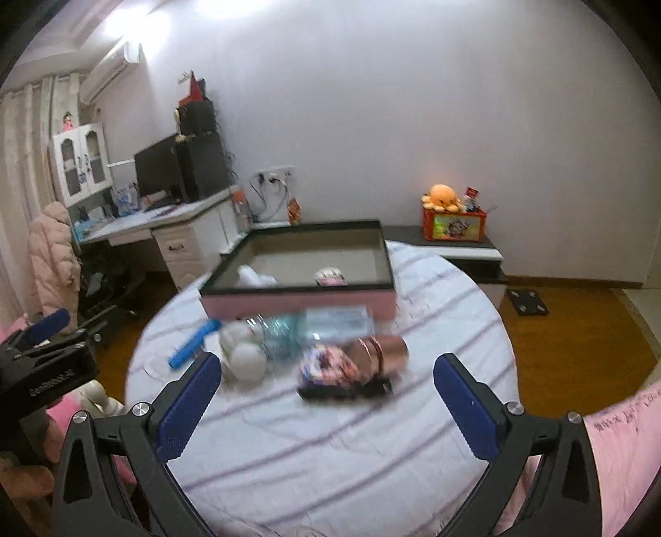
(1) I'd like to know the distance between point x=382, y=160 and point x=411, y=123. Answer in meters.
Solution: 0.272
(2) Quick one: depth of point x=117, y=307 in meters?
Solution: 1.585
(3) What distance is point x=278, y=240 from the camera at in meters?
Solution: 0.535
(4) How far does point x=382, y=160 lie from the point of view of this shot in meters?
Solution: 1.251
(5) camera to point x=411, y=123 distance pls
Answer in meters.
Solution: 1.102
(6) Which is more close to camera, point x=238, y=179 or point x=369, y=372?
Solution: point x=369, y=372
(7) Tell me the distance from the viewpoint to point x=310, y=75. Answer in meters.
Solution: 1.044
(8) Please compute the straight-line distance between point x=117, y=307 and point x=310, y=75. Answer in meters.
Solution: 2.172
